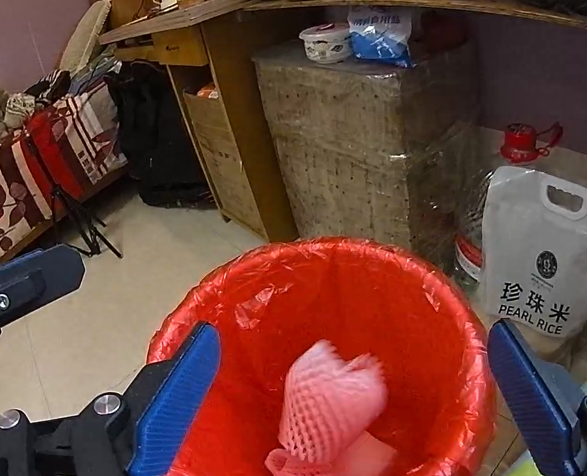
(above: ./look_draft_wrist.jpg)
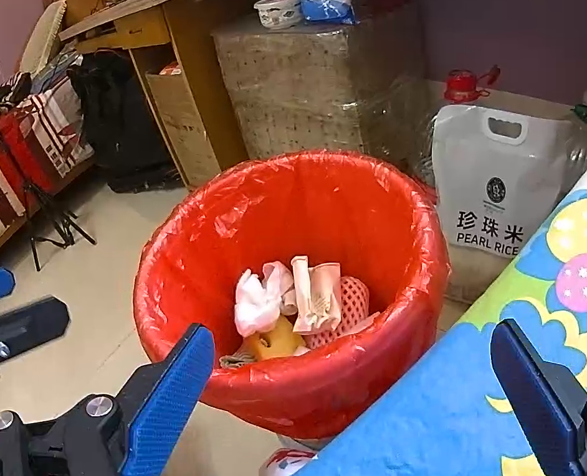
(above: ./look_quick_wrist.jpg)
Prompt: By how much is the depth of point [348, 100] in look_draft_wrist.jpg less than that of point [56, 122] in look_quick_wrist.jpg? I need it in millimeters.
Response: 680

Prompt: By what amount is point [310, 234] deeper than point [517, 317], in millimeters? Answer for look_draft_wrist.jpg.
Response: 436

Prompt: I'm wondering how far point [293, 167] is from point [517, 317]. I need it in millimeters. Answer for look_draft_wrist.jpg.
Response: 585

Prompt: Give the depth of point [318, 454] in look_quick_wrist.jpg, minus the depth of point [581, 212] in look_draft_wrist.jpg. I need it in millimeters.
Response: -270

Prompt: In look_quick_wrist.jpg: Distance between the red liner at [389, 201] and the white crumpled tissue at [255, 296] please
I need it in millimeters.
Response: 170

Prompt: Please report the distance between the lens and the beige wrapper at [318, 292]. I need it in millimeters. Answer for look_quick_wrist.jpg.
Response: 422

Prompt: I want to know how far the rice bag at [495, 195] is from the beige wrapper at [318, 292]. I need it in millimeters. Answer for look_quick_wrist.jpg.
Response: 419

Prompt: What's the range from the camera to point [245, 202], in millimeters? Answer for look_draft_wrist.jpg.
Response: 1084

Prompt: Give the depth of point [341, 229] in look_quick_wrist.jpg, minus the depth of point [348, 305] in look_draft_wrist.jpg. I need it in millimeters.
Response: 58

